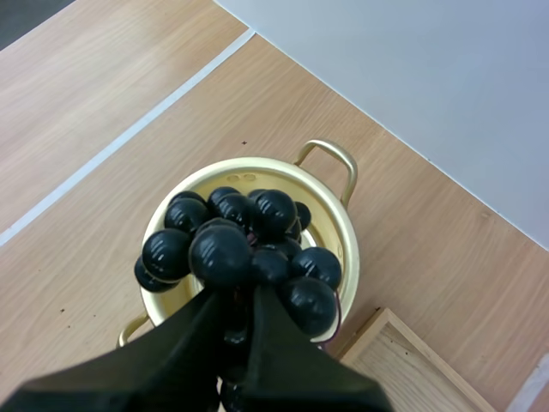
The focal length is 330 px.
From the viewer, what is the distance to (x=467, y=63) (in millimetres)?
236

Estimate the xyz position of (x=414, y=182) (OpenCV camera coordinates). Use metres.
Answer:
(0.142, -0.028, 0.340)

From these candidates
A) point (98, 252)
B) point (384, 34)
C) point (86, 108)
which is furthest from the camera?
point (86, 108)

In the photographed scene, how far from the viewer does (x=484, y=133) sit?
270mm

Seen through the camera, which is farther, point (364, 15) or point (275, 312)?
point (364, 15)

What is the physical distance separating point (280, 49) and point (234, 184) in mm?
218

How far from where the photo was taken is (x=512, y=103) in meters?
0.233

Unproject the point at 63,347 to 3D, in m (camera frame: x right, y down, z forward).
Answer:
(-0.196, 0.127, 0.303)

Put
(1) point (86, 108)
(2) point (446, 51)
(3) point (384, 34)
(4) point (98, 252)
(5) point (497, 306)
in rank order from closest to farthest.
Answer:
(2) point (446, 51) < (3) point (384, 34) < (5) point (497, 306) < (4) point (98, 252) < (1) point (86, 108)

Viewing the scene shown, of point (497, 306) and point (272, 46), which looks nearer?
point (497, 306)

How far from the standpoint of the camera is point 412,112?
1.031ft

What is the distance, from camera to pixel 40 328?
30.9cm

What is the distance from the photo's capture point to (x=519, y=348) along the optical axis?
0.285 m

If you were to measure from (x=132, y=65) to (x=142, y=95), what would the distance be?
0.049 m

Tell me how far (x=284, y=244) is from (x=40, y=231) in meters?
0.319

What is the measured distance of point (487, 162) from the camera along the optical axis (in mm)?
289

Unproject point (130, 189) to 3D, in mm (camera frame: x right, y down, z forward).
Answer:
(-155, -21, 352)

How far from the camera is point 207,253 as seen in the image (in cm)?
10.3

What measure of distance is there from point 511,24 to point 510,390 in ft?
0.917

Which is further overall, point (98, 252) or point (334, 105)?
point (334, 105)

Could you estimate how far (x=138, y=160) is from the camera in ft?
1.191

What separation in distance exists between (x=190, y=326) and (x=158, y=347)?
1.2 cm

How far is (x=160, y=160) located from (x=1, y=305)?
206 millimetres
